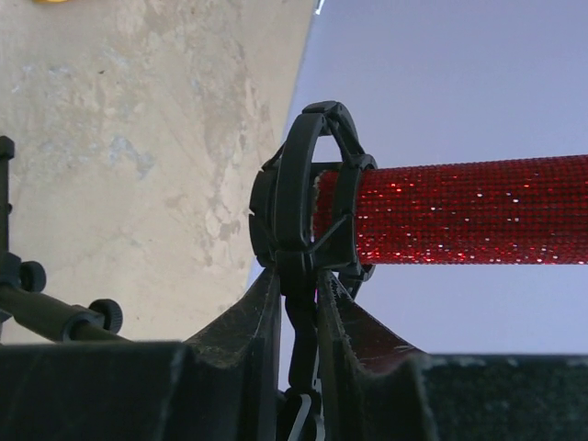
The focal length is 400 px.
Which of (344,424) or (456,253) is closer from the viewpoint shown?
(344,424)

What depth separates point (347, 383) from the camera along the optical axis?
0.064 m

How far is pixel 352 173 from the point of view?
142mm

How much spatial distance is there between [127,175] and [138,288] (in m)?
0.127

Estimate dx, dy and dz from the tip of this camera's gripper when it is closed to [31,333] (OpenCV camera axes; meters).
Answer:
(-0.226, 0.069, 0.195)

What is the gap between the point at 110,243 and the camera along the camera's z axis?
397 millimetres

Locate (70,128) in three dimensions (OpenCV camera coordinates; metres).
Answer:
(-0.190, -0.078, 0.342)

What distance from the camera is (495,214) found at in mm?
128

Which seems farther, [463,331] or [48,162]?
[463,331]

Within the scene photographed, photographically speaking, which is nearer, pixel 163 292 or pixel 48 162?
pixel 48 162

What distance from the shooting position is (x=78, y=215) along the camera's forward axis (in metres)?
0.362

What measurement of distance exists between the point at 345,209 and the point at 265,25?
19.59 inches

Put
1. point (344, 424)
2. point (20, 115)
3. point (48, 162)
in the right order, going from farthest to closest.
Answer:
1. point (48, 162)
2. point (20, 115)
3. point (344, 424)

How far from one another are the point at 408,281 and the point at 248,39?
1.306ft

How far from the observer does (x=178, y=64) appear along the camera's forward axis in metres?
0.432

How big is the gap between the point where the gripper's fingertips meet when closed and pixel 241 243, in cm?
45.5

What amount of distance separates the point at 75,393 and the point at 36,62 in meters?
0.359

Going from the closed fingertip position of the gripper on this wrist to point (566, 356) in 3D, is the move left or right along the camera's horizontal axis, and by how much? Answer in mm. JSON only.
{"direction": "right", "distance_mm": 23}

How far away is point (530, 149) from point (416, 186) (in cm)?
49.4

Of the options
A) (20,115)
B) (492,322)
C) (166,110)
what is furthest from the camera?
(492,322)

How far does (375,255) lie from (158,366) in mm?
117

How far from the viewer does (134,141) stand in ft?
1.315

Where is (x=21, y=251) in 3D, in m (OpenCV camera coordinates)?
(-0.221, 0.025, 0.324)

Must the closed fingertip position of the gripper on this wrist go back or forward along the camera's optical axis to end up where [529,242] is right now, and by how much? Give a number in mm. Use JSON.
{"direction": "back", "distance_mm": 19}

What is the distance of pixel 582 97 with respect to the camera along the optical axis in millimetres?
519

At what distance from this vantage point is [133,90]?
38.9 cm

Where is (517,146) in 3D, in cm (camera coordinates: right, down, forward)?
(30.9, -10.2, 54.1)
